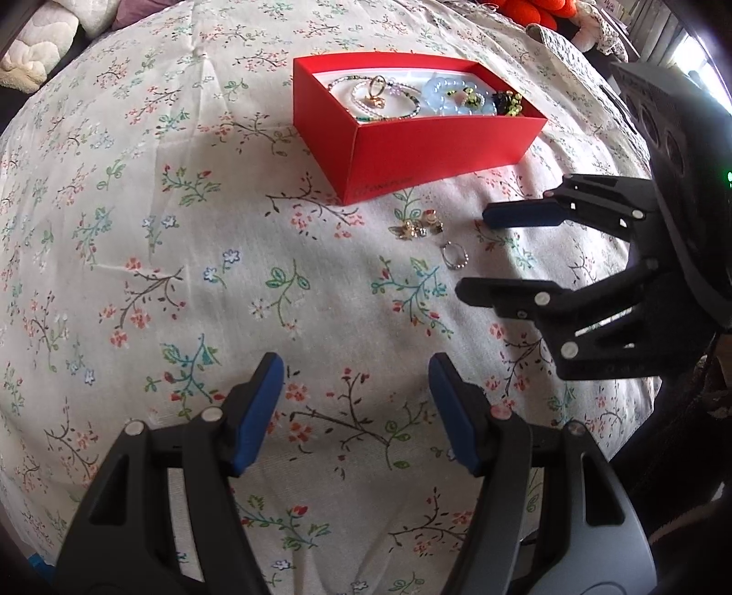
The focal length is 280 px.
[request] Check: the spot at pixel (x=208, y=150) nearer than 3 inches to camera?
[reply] no
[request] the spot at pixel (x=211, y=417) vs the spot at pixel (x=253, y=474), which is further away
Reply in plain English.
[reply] Probably the spot at pixel (x=253, y=474).
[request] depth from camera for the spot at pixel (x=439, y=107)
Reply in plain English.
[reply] Roughly 6.2 inches.
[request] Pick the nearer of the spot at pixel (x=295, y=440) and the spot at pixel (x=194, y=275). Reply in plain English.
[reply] The spot at pixel (x=295, y=440) is closest.
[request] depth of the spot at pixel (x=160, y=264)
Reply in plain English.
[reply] It's about 5.1 inches away.
